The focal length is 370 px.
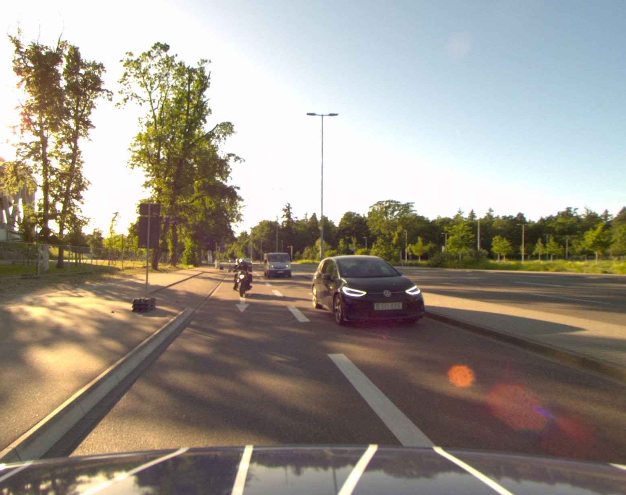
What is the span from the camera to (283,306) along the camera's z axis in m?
12.3

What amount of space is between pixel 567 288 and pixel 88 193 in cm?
3143

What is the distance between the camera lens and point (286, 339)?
7.60m

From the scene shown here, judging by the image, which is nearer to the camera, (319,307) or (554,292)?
(319,307)

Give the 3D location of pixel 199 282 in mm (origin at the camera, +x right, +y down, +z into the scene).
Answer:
(-7609, 2315, 23205)

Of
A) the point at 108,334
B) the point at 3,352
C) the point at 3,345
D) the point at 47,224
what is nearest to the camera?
the point at 3,352

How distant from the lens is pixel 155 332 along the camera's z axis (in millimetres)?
7263

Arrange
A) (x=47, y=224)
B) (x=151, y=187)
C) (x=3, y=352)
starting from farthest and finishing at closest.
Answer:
1. (x=151, y=187)
2. (x=47, y=224)
3. (x=3, y=352)

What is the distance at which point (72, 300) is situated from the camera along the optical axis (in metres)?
11.5

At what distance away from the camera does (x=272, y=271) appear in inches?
1115

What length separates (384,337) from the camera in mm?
7650

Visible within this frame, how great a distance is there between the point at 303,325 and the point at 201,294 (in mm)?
8847

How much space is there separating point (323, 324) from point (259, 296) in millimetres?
7397

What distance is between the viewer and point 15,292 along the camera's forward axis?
40.2 ft

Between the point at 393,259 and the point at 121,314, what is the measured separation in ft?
189

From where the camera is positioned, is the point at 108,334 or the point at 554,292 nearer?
the point at 108,334

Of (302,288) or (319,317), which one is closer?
(319,317)

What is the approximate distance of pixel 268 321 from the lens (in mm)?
9575

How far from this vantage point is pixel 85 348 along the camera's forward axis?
18.6ft

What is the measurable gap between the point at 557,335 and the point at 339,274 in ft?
16.0

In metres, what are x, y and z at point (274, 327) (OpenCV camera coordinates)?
(-0.98, 1.94, 8.82)

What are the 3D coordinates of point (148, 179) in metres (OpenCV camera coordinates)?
(-17.46, -7.10, 36.37)

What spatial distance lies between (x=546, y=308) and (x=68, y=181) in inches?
1183
